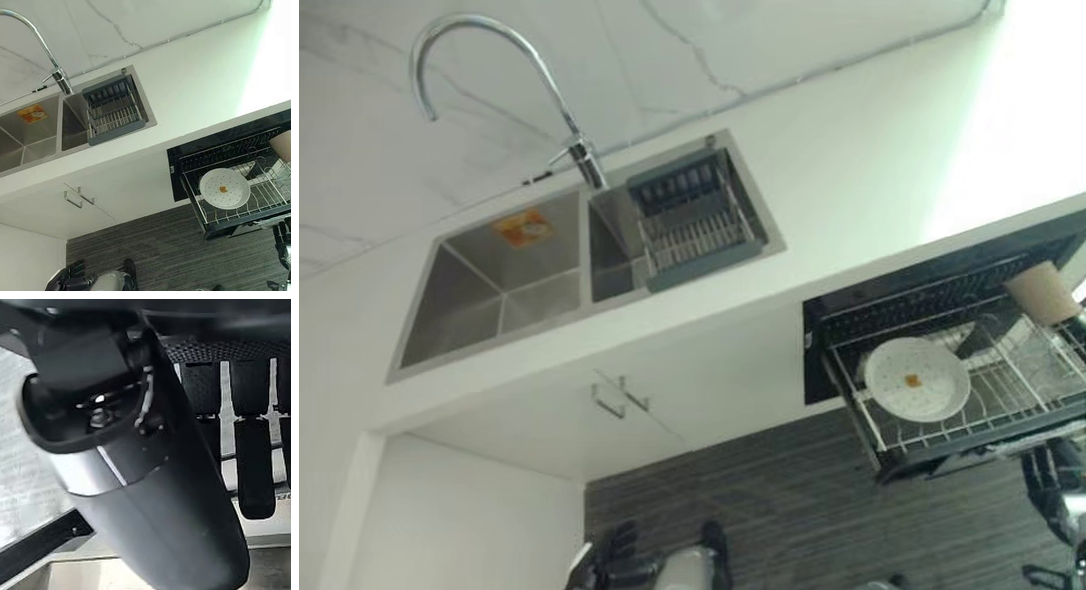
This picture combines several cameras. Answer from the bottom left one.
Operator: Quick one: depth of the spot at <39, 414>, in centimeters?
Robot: Looks like 6.8 cm.
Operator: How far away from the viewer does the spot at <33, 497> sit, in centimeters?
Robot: Maybe 120.5 cm.
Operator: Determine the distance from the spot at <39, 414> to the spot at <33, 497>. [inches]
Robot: About 47.4 in.
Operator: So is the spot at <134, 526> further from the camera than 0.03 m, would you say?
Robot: yes
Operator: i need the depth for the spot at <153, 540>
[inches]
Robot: Close to 2.9 in.
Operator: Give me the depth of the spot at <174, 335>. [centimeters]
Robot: 6.7 cm.
